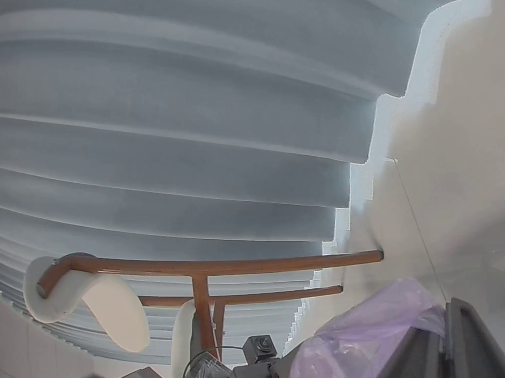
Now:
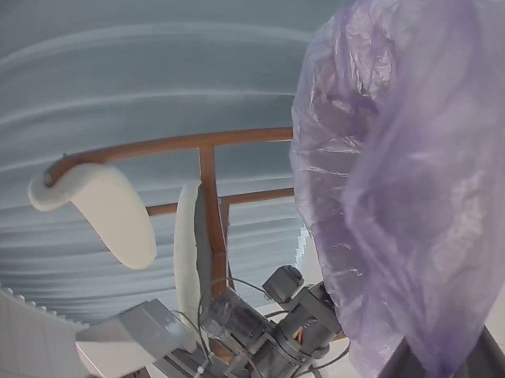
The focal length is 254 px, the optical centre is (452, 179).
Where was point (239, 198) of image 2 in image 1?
[235, 299]
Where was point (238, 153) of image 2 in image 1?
[236, 246]
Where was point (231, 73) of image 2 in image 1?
[229, 179]
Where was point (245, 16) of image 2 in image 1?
[240, 130]
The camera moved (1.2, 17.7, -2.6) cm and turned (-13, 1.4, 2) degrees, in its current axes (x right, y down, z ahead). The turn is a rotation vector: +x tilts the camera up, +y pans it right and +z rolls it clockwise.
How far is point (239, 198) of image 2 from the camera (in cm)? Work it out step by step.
In image 1: (235, 299)
Lens distortion: too large to triangulate
Depth by eye ≈ 61.7 cm
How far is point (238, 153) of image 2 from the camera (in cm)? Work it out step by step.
In image 1: (236, 246)
Lens distortion: too large to triangulate
Depth by eye ≈ 70.7 cm
